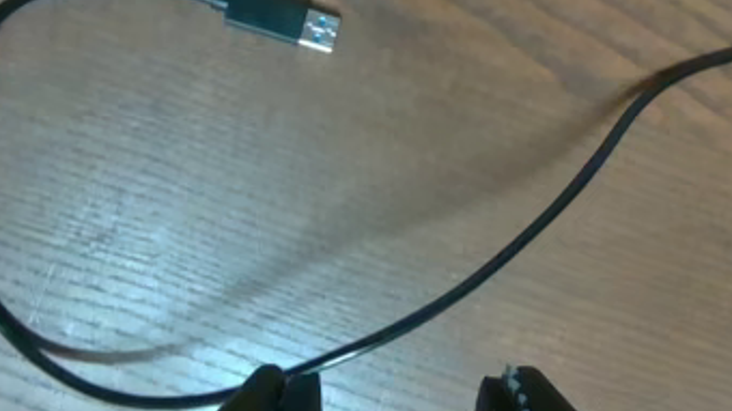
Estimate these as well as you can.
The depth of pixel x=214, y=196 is 26.4 cm.
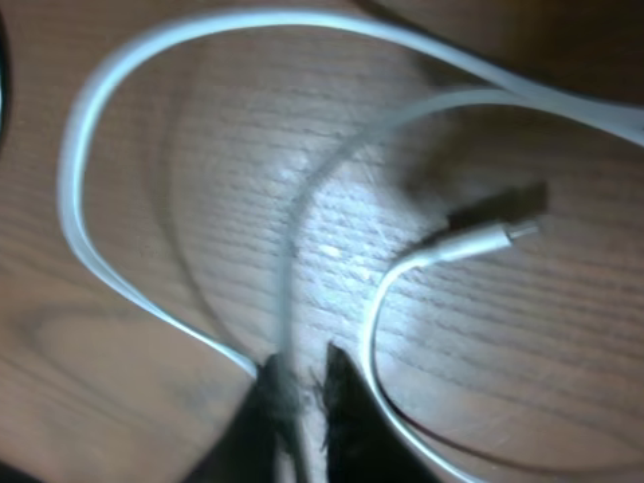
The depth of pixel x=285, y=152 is 12.3 cm.
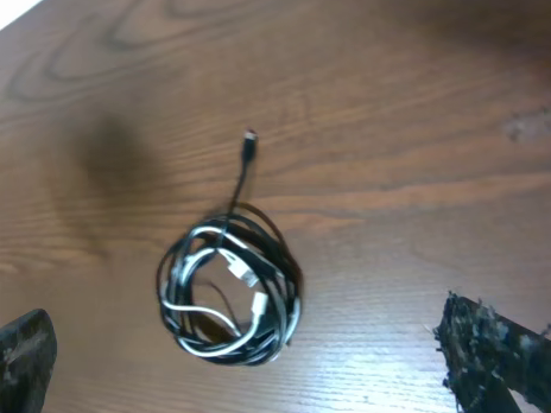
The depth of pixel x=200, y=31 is 36.5 cm.
